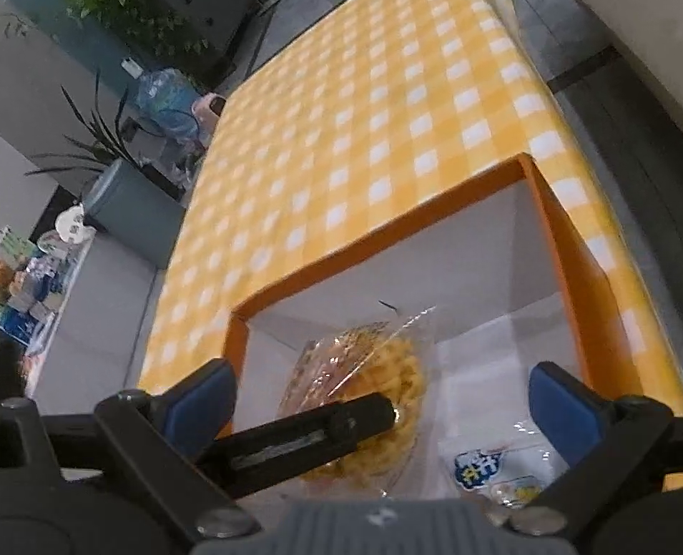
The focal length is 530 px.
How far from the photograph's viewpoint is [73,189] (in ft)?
7.023

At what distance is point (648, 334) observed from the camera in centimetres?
26.7

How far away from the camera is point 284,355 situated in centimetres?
36.8

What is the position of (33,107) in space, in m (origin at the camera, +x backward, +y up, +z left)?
(-2.095, 0.747, 1.442)

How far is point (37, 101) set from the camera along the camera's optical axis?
213.0cm

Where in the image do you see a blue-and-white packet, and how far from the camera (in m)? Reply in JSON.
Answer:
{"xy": [492, 475], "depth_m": 0.235}

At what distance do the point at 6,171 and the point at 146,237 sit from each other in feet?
2.392

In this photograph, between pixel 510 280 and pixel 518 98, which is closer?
pixel 510 280

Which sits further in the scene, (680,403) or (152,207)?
(152,207)

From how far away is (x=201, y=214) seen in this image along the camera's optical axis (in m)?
0.829

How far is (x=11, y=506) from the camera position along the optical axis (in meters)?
0.055

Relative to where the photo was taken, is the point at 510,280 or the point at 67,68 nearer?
the point at 510,280

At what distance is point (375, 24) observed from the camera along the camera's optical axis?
78.4 cm

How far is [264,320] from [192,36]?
3061mm

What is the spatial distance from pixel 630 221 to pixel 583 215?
55.1 cm

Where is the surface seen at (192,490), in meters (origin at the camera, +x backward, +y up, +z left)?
(-0.066, -0.028, 0.020)

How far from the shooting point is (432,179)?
46.9 cm

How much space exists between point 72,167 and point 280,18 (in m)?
1.740
